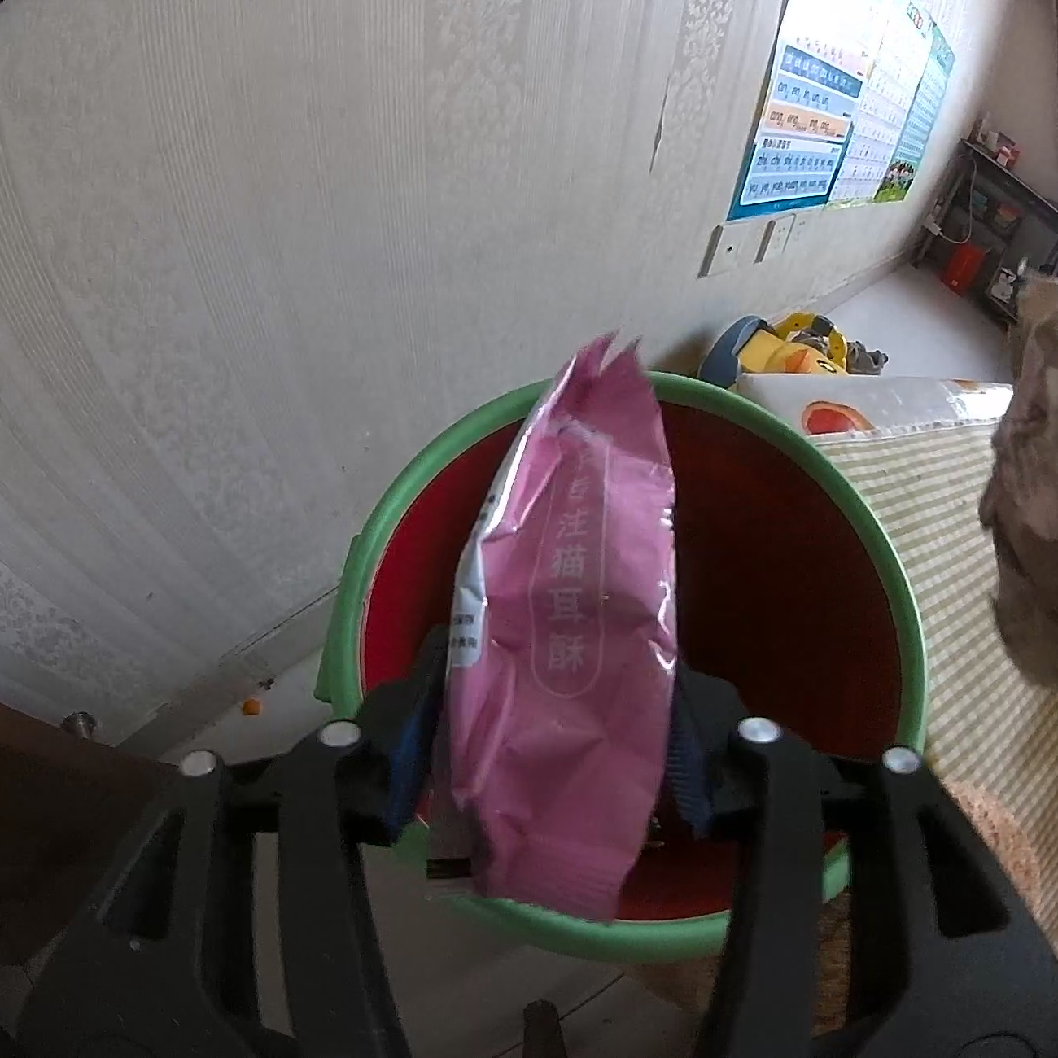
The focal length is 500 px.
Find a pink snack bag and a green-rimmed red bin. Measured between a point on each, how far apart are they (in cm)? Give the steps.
Pink snack bag: pixel (566, 619), depth ≈ 9.8 cm
Green-rimmed red bin: pixel (867, 526), depth ≈ 20.0 cm
Offset across the image ≈ 14.5 cm
Depth offset = 20.0 - 9.8 = 10.2 cm
Straight-line distance = sqrt(offset across the image^2 + depth offset^2) = sqrt(14.5^2 + 10.2^2) = 17.7 cm
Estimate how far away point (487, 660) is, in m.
0.093
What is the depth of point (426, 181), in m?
0.294
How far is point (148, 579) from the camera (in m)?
0.341
